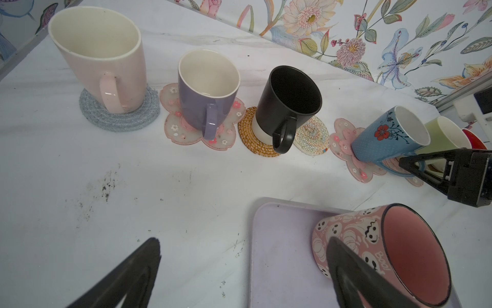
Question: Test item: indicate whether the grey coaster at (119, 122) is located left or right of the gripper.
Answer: I'm going with left.

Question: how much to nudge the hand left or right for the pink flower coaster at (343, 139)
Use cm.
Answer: 24.0 cm right, more or less.

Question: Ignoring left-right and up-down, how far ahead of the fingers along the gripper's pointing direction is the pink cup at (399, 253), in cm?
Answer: It's 7.7 cm.

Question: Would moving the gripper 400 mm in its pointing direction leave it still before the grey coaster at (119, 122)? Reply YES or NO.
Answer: NO

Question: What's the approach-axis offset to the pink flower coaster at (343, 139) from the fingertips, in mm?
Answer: The pink flower coaster at (343, 139) is 309 mm ahead.

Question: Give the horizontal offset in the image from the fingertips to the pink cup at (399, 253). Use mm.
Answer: Looks like 199 mm right.

